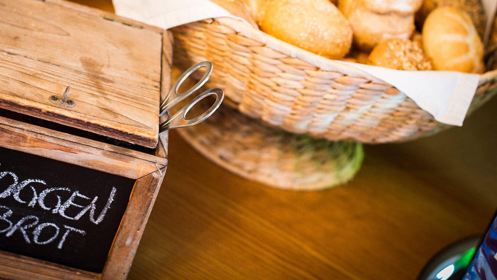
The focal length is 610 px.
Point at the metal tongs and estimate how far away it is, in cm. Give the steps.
Position in the image: (179, 97)
Opposite edges: (159, 132), (211, 67)
Span in pixels = √((211 - 159)² + (132 - 67)²) = 83 px
Actual span ≈ 6.6 cm
Distance from the camera = focal length × actual span / span in pixels = 610 × 6.6 / 83 = 48.5 cm
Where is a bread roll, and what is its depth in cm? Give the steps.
Position in the image: (308, 23)
Opposite edges: (263, 7), (351, 41)
Span in pixels = √((351 - 263)² + (41 - 7)²) = 94 px
Actual span ≈ 9.6 cm
Distance from the camera = focal length × actual span / span in pixels = 610 × 9.6 / 94 = 62.3 cm
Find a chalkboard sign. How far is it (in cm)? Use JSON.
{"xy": [29, 205], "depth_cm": 48.3}
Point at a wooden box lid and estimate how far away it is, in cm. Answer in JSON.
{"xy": [64, 58], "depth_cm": 48.7}
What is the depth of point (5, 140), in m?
0.449
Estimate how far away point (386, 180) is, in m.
0.791
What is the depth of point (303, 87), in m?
0.583
